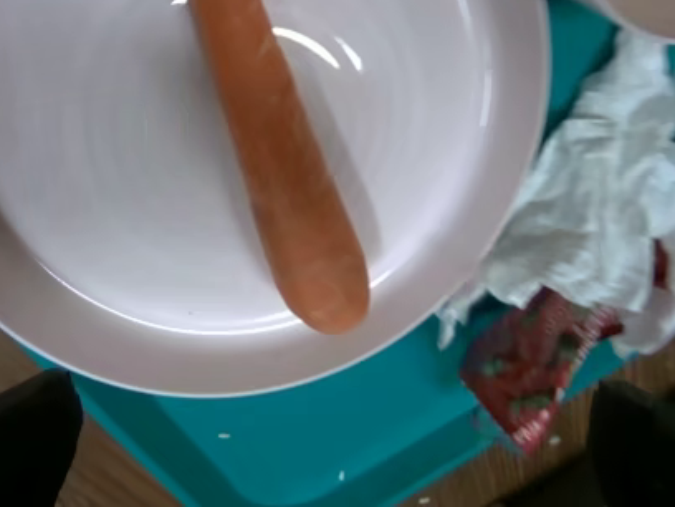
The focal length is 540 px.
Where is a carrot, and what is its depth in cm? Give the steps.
Location: (313, 252)
Opposite edges: (230, 132), (303, 107)
Span in the image = √((303 − 230)² + (132 − 107)²) = 77 px
True span ≈ 2.3 cm
Depth = focal length × true span ÷ span in the image = 540 × 2.3 ÷ 77 = 16.1 cm
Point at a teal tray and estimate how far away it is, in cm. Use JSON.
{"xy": [384, 438], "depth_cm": 26.9}
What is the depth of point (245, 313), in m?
0.20
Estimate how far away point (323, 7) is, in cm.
16.3
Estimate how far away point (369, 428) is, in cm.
26.1
